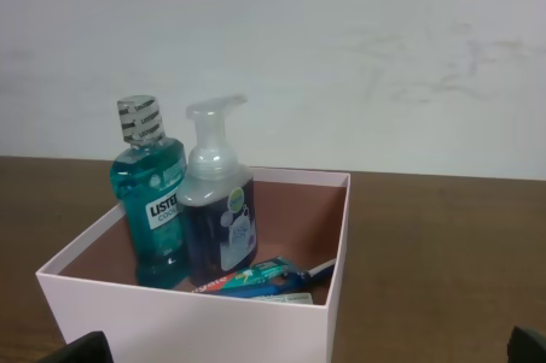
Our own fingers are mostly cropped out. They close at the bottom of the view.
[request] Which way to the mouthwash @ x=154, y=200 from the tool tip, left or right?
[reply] left
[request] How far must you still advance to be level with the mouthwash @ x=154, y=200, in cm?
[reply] 23.0
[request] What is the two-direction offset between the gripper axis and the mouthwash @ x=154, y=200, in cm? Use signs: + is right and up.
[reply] [-12.4, -5.9]
